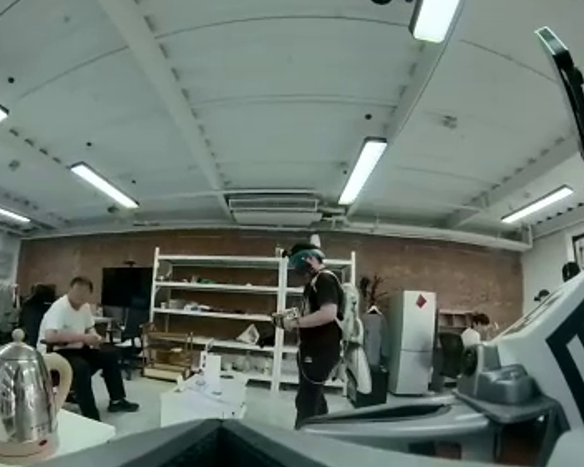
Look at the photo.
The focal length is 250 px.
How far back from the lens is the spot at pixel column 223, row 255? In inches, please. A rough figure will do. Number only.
164
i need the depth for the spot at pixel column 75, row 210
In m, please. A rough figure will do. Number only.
3.67
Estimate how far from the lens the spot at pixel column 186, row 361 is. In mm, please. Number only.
3041
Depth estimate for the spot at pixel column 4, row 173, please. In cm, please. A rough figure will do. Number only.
223
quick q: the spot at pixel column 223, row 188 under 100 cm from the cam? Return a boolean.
False
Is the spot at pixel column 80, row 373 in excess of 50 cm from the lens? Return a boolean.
True
